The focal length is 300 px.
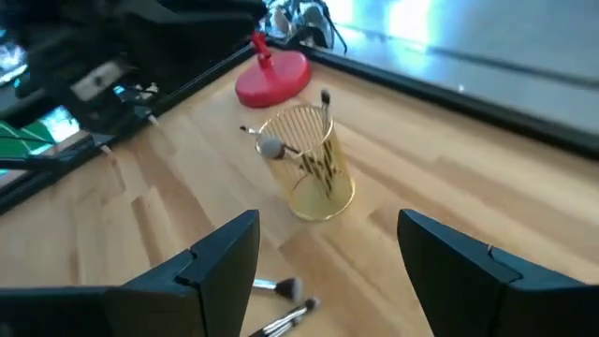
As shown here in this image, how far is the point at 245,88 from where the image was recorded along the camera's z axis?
54.6cm

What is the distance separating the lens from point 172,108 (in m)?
0.65

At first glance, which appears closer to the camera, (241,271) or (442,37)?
(241,271)

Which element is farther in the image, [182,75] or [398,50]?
[398,50]

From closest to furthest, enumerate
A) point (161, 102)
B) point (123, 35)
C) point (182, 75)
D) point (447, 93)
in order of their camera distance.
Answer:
point (123, 35) → point (182, 75) → point (447, 93) → point (161, 102)

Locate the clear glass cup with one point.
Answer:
(314, 173)

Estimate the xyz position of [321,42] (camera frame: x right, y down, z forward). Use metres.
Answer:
(0.034, -0.267, 0.640)

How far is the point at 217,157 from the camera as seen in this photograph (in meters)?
0.48

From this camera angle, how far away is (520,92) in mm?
1552

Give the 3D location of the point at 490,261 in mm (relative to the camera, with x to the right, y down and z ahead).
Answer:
(42, 21, 68)

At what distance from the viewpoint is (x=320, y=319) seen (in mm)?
265

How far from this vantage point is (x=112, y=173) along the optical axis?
0.54 m

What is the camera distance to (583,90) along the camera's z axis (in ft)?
4.71

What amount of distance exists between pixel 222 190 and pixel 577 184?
0.39 metres

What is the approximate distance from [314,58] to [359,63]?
0.12m

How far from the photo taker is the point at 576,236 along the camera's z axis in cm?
24.6

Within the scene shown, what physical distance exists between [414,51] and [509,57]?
1.929ft

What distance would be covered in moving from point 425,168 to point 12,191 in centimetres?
73.2
